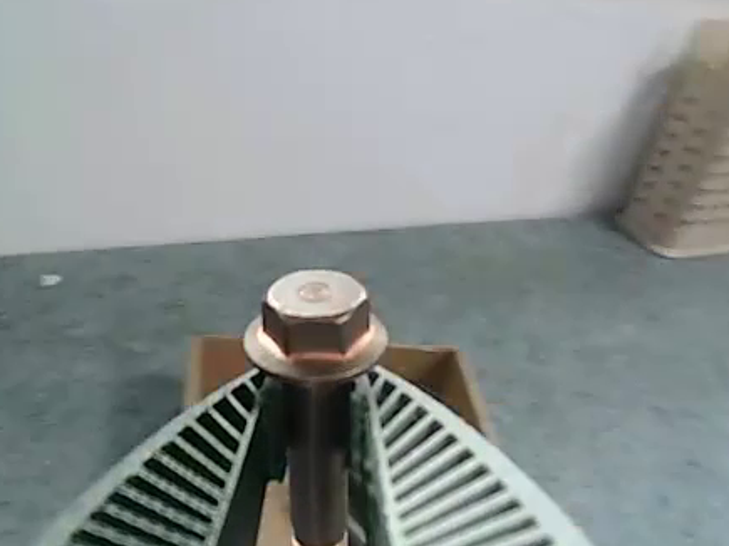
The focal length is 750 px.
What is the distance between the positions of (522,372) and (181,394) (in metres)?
0.228

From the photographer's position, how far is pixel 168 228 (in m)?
0.533

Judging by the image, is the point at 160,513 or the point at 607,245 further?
the point at 607,245

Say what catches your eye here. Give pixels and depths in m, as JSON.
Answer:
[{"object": "copper bolt", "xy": [314, 322], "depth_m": 0.110}]

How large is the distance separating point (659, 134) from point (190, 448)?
26.12 inches

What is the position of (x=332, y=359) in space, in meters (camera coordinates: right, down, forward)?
(-0.005, 0.013, 0.113)

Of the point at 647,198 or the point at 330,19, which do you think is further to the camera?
the point at 647,198

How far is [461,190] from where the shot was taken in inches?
24.78

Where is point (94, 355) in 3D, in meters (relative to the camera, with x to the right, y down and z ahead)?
(-0.159, 0.049, 0.438)

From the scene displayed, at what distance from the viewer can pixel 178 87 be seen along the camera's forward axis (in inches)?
18.60

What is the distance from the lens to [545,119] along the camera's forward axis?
0.620 m

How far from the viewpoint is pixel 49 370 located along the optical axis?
0.421 meters

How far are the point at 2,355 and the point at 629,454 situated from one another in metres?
0.377

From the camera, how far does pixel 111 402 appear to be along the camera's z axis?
414 millimetres

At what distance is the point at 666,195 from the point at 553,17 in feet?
0.695

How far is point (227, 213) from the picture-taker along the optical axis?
1.791 feet

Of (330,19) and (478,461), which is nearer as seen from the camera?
(478,461)

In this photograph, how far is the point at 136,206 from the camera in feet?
1.678
